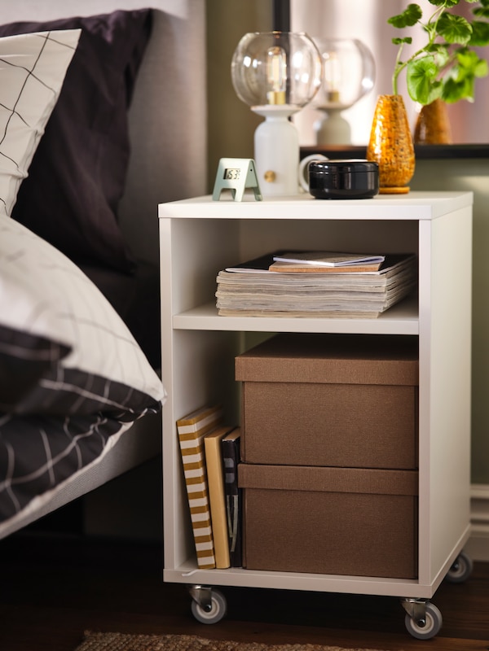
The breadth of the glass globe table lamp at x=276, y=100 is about 12 cm.
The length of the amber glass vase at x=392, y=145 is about 16 cm.
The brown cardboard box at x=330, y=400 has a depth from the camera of 206 cm.
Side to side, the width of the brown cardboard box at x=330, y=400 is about 26 cm.
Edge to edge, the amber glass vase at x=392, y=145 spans 7 cm.
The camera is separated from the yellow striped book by 213 cm.
